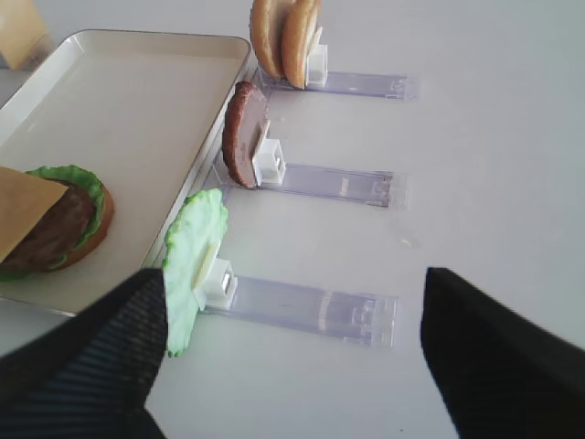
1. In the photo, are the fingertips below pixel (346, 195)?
yes
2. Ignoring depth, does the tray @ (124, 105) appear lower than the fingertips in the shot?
no
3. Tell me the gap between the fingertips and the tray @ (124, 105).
39.7 cm
